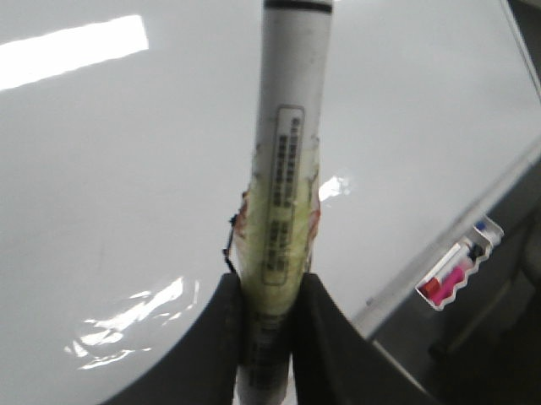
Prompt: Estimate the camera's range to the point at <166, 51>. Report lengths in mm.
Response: Its depth is about 267mm.

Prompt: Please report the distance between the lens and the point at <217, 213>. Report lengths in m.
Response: It's 0.267m away.

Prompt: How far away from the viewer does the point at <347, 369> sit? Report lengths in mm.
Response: Around 71mm.

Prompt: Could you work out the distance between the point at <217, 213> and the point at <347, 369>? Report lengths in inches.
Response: Around 8.0in, point to point.

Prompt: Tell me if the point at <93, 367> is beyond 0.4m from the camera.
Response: Nope

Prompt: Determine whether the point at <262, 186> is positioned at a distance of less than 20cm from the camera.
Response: Yep

